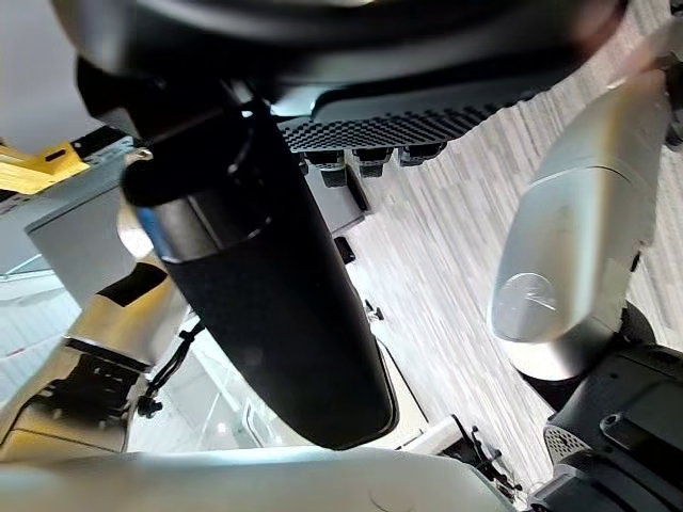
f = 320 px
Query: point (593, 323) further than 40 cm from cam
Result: no
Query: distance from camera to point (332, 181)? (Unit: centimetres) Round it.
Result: 15
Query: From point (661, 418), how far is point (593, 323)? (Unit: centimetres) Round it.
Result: 6
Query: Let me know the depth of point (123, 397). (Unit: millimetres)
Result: 254
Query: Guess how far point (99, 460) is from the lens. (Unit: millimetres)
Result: 181
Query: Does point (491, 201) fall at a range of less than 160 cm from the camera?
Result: yes
